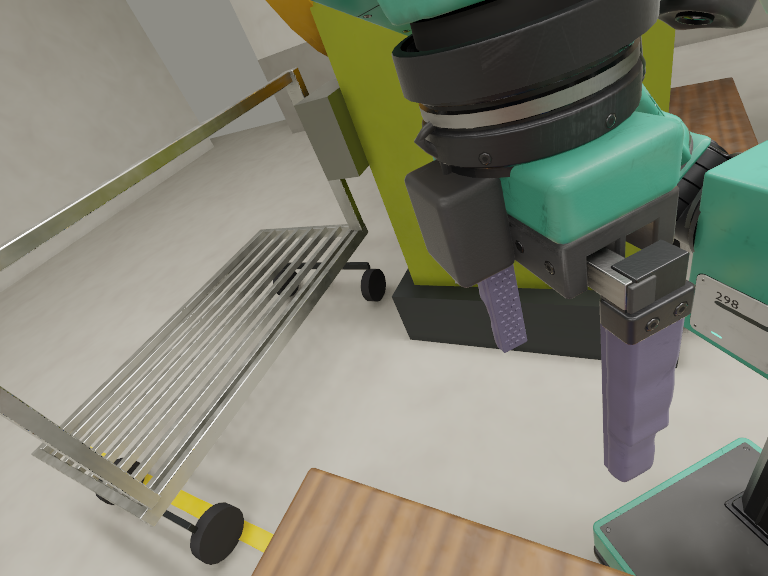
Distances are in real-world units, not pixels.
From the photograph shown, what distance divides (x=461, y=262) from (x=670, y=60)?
1.120m

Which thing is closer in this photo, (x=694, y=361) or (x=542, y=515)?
(x=542, y=515)

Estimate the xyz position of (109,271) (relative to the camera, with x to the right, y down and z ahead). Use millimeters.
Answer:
(-2746, -165, 4064)

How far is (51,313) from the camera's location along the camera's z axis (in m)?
3.728

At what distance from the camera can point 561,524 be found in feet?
3.832

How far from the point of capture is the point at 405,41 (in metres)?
0.133

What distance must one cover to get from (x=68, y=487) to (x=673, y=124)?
2.631 meters

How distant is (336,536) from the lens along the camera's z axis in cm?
57.4

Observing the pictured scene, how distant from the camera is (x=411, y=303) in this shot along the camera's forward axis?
5.732 feet

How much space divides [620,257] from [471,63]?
6.6 cm

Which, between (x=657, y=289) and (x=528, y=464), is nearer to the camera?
(x=657, y=289)

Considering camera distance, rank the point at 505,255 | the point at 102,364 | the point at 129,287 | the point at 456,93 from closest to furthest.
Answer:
1. the point at 456,93
2. the point at 505,255
3. the point at 102,364
4. the point at 129,287

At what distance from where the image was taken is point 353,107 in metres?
1.318

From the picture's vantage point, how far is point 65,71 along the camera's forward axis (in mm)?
5249

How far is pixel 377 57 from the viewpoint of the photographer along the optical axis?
3.863 ft

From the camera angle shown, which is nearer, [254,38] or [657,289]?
[657,289]

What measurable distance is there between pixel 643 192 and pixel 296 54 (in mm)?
5841

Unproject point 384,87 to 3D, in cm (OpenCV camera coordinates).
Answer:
(0.2, -60.7, 123.0)

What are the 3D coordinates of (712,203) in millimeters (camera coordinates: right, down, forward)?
(308, -79, 381)

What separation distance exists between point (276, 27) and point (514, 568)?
5848 millimetres

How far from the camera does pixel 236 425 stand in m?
1.889

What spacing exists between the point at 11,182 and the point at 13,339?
242.7 centimetres

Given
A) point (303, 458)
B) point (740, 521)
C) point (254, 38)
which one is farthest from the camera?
point (254, 38)
